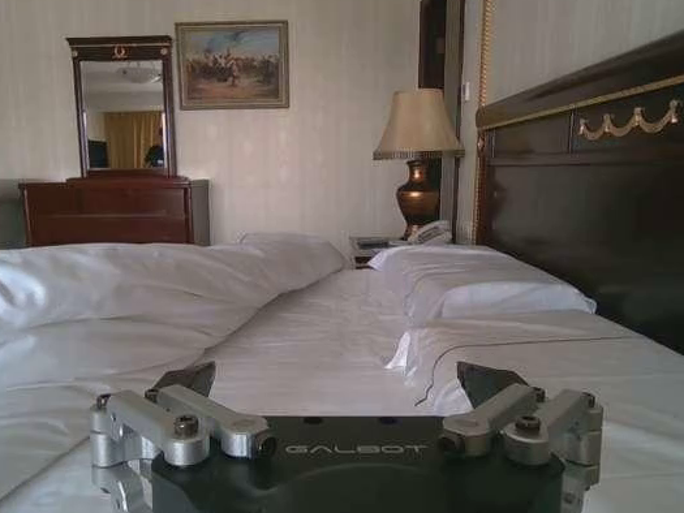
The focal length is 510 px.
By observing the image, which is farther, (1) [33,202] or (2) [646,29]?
(1) [33,202]

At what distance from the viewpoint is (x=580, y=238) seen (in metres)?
1.276

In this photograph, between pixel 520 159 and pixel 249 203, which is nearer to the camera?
pixel 520 159

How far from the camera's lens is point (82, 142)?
3.604 metres

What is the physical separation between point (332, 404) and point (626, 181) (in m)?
0.757

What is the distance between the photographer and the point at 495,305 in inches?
47.35

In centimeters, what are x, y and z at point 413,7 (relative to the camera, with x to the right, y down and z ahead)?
(49.8, -174.3, 357.3)

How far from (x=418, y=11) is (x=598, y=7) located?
2.569 metres

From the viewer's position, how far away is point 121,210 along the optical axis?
329.7 centimetres

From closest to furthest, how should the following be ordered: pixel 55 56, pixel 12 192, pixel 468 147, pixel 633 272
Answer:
pixel 633 272
pixel 468 147
pixel 12 192
pixel 55 56

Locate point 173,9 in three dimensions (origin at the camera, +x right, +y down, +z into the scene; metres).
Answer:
(-1.189, -1.751, 3.529)

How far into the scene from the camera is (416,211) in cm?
248.1

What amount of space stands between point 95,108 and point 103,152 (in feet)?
1.046

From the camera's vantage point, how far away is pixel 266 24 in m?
3.554

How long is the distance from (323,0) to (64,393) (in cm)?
349.2

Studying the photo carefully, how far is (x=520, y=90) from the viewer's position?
69.71 inches

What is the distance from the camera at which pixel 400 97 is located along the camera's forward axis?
2.431 meters

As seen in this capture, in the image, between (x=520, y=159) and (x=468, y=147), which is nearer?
(x=520, y=159)

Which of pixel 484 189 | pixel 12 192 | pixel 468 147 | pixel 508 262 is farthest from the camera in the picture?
pixel 12 192

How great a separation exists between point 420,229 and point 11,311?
1.830m

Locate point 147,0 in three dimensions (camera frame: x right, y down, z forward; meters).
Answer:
(-1.373, -1.815, 3.514)

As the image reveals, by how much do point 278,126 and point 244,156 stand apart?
331 millimetres

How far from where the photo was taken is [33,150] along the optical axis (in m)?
3.664
